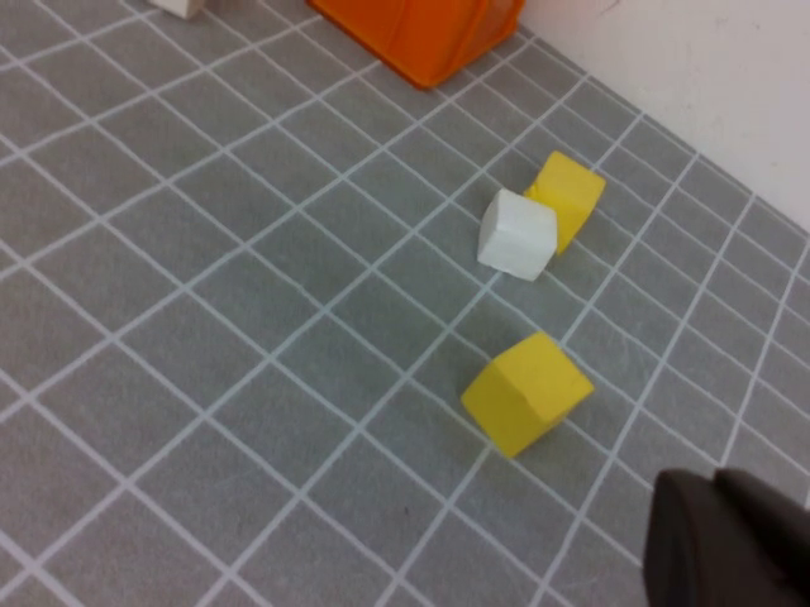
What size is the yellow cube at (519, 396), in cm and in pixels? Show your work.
True size ~ 4.9 cm
Edge pixels: (482, 427), (567, 356)
Size in pixels = sqrt((567 - 482)**2 + (427 - 356)**2) = 111 px
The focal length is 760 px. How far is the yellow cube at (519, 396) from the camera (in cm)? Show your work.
Depth = focal length * true size / size in pixels = 760 * 4.9 / 111 = 33.5 cm
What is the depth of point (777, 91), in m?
0.52
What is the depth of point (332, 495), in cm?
30.0
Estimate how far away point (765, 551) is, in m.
0.09
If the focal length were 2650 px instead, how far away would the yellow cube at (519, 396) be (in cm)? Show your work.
Depth = focal length * true size / size in pixels = 2650 * 4.9 / 111 = 117.0 cm
